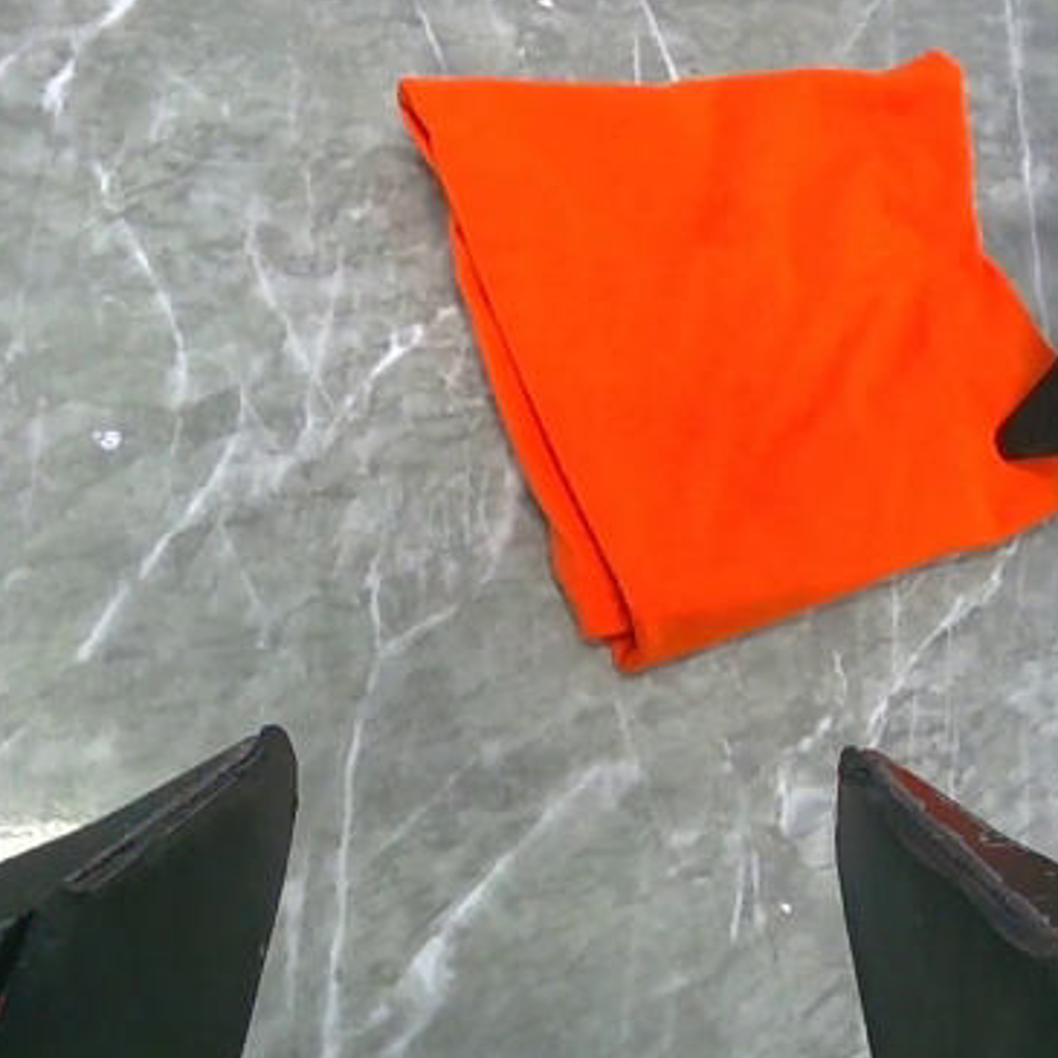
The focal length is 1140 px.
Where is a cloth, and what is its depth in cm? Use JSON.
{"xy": [763, 352], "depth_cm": 41.0}
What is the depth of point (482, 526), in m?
0.369
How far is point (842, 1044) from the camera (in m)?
0.370
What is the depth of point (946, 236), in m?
0.466
